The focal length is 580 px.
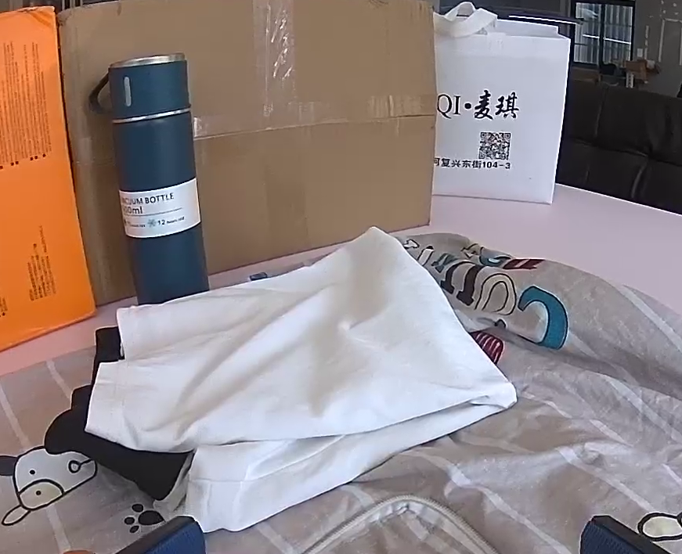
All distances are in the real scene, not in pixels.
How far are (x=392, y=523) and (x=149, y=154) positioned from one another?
341 millimetres

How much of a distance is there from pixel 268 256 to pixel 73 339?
23.2 centimetres

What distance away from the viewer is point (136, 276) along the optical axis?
0.49 meters

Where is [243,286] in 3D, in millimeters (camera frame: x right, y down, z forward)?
(-76, 7, 454)

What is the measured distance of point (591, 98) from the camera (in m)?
1.77

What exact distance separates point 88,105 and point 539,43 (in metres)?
0.57

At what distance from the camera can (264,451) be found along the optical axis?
28.1cm

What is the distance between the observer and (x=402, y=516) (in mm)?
244

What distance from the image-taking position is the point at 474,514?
9.31 inches

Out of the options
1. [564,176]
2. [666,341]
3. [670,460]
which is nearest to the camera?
[670,460]

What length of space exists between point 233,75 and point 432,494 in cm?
44.3

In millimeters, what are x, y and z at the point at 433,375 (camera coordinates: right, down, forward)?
(51, 55, 319)

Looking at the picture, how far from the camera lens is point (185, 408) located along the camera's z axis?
0.975 feet

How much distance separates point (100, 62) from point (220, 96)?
12.4cm

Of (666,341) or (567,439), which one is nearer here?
(567,439)

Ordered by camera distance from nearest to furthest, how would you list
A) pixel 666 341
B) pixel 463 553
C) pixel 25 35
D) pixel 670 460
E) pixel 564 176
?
pixel 463 553, pixel 670 460, pixel 666 341, pixel 25 35, pixel 564 176

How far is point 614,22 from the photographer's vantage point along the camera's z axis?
554.6cm

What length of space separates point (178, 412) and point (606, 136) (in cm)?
180.7

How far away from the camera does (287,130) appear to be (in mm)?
596

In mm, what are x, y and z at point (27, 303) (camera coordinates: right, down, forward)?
(-282, 13, 473)

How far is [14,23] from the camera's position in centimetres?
40.4

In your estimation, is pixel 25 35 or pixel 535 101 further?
pixel 535 101

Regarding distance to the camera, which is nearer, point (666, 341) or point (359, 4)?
point (666, 341)
